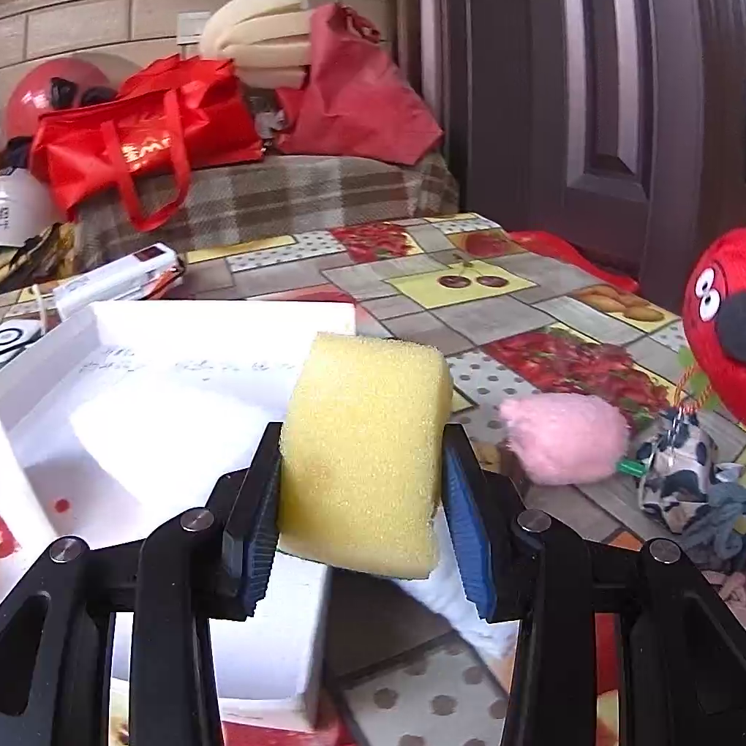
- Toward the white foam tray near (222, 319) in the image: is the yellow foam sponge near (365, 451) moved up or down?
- up
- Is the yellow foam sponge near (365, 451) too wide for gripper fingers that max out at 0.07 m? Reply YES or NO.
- NO
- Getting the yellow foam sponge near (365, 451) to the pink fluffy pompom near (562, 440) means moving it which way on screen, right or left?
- right
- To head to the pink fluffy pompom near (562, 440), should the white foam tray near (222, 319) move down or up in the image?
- down
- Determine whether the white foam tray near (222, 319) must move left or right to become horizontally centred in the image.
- right
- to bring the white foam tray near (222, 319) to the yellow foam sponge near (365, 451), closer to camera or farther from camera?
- closer
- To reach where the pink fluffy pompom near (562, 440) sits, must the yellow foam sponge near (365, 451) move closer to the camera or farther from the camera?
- farther
